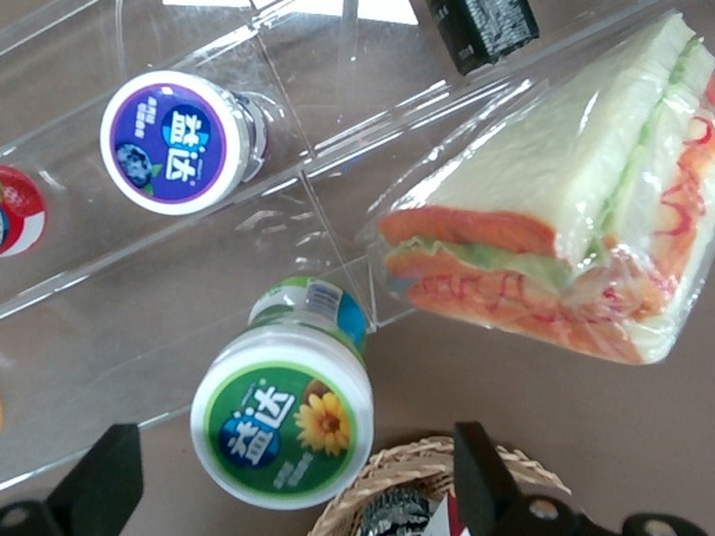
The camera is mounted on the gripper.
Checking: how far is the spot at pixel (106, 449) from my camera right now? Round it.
Roughly 5 inches.
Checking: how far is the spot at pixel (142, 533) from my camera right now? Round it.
Roughly 17 inches.
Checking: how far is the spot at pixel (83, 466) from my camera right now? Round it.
Roughly 4 inches.
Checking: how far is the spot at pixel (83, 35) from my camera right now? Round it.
Roughly 14 inches.
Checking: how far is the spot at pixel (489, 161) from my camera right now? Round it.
Roughly 7 inches.
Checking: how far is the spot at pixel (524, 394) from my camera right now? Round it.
Roughly 16 inches.
